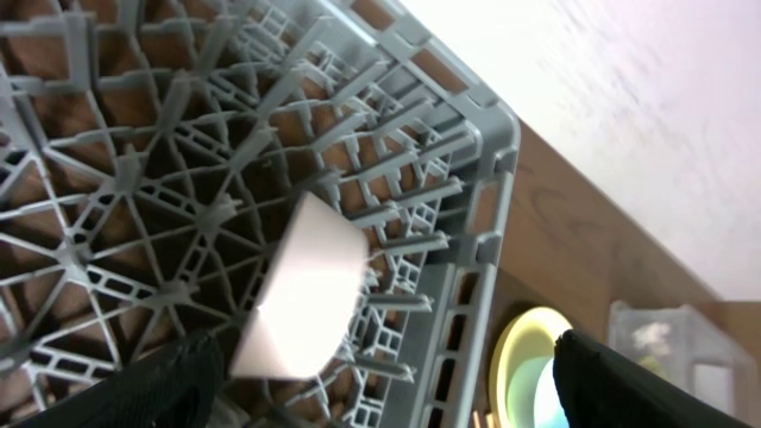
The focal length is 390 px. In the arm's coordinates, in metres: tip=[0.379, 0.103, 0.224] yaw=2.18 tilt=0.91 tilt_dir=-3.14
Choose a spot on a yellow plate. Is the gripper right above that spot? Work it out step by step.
Yellow plate: pixel (532, 332)
Where the gripper would land: (238, 330)
Offset right in the picture ~ 0.392 m
Offset up in the picture ~ -0.014 m
Picture right, in the arm's axes = (cos(yaw), sin(yaw)) = (cos(2.18), sin(2.18)) = (-0.572, 0.820)
Picture up, in the arm's axes = (-sin(yaw), cos(yaw)) = (-0.820, -0.572)
Move = offset right * picture right + offset up * picture up = 0.392 * (-0.572, 0.820) + (-0.014) * (-0.820, -0.572) = (-0.213, 0.329) m
New position = tip + move = (0.379, 0.103) + (-0.213, 0.329) = (0.166, 0.432) m
Distance to move = sqrt((-0.213)**2 + 0.329**2) = 0.392 m
Lined up (within 0.02 m)? 0.392 >= 0.02, so no
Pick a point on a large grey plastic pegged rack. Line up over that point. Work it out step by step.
Large grey plastic pegged rack: pixel (341, 61)
Where the gripper would land: (238, 330)
Offset right in the picture ~ 0.099 m
Offset up in the picture ~ 0.245 m
Picture right, in the arm's axes = (cos(yaw), sin(yaw)) = (cos(2.18), sin(2.18)) = (-0.572, 0.820)
Picture up, in the arm's axes = (-sin(yaw), cos(yaw)) = (-0.820, -0.572)
Move = offset right * picture right + offset up * picture up = 0.099 * (-0.572, 0.820) + 0.245 * (-0.820, -0.572) = (-0.258, -0.059) m
New position = tip + move = (0.379, 0.103) + (-0.258, -0.059) = (0.121, 0.044) m
Distance to move = sqrt((-0.258)**2 + (-0.059)**2) = 0.265 m
Already lined up (within 0.02 m)? 0.265 >= 0.02, so no
